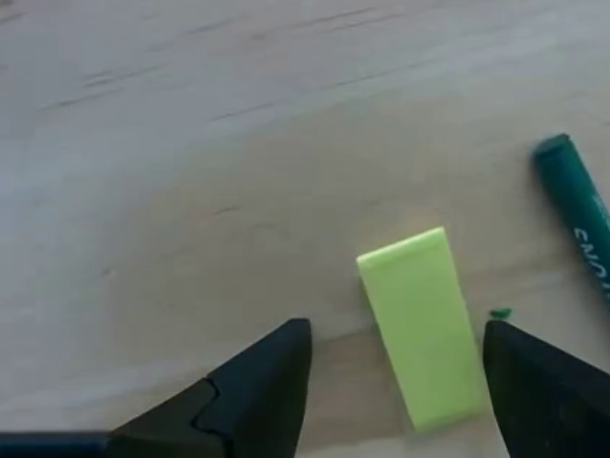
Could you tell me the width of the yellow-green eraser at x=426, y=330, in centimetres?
Looks like 1.9 cm.
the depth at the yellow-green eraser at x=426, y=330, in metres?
The camera is 0.101 m from the yellow-green eraser at x=426, y=330.
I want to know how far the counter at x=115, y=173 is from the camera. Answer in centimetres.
Close to 9.1 cm.
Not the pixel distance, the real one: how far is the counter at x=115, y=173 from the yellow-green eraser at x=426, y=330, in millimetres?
I get 71 mm.
